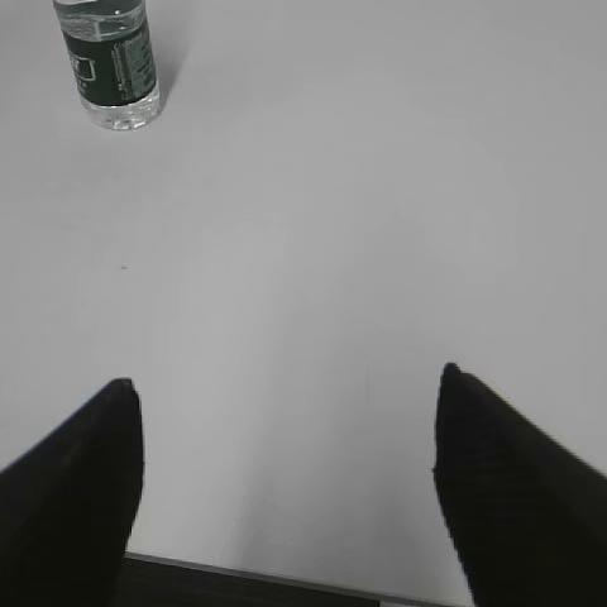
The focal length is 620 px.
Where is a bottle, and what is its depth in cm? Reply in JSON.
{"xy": [106, 32], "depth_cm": 39.6}
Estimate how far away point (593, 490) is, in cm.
7.9
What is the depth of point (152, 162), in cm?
45.9
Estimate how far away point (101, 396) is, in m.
0.109
